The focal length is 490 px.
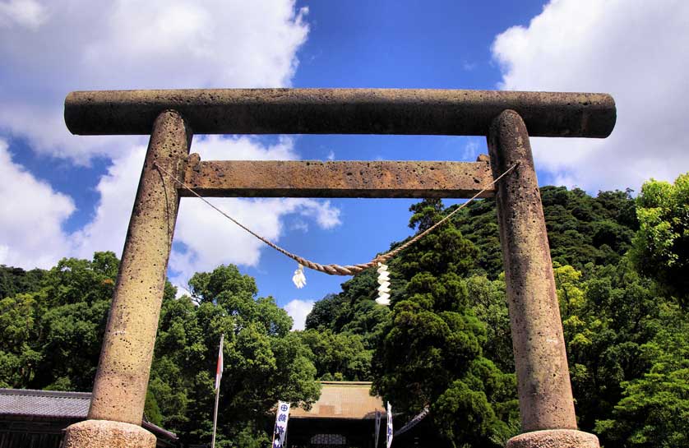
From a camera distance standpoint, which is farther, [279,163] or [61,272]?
[61,272]

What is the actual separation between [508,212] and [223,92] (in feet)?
10.7

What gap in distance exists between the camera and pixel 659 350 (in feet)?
49.8

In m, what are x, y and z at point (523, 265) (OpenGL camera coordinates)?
(1.65, -0.38, -4.49)

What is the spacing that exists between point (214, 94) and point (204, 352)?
893 inches

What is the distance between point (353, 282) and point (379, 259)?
6285 cm

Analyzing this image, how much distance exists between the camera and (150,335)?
436cm

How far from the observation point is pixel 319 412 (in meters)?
31.2

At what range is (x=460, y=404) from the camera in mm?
18484

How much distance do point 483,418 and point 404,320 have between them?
486 cm

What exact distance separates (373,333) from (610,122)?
148ft

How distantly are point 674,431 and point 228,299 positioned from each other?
70.3 feet

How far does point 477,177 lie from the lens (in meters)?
5.12

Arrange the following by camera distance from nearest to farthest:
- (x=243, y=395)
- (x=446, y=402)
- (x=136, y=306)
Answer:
(x=136, y=306)
(x=446, y=402)
(x=243, y=395)

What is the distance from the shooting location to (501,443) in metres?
17.6

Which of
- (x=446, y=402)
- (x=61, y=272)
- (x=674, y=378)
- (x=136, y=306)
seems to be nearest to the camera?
(x=136, y=306)

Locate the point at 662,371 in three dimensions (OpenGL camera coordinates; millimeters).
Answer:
(9344, -4328, -14352)

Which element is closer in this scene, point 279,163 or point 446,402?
point 279,163

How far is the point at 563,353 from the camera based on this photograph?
422 cm

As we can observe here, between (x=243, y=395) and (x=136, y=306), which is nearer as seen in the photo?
(x=136, y=306)

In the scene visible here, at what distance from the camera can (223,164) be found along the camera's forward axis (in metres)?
5.16

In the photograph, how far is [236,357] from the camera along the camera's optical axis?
25438 millimetres

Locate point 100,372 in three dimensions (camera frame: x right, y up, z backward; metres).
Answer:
(-2.07, -1.26, -4.14)
